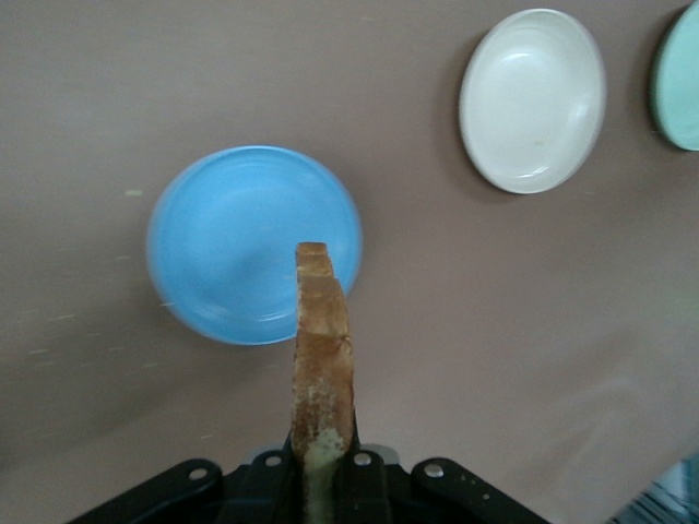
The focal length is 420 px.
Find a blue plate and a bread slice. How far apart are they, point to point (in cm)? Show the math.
Blue plate: pixel (229, 223), depth: about 41.5 cm
Bread slice: pixel (323, 365), depth: about 12.1 cm
Gap across the image: about 13.3 cm
Depth gap = 41.5 - 12.1 = 29.4 cm
Straight-line distance = sqrt(gap across the image^2 + depth gap^2) = sqrt(13.3^2 + 29.4^2) = 32.3 cm
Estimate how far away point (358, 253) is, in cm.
47.9
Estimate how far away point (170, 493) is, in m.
0.101
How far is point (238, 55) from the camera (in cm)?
38.5
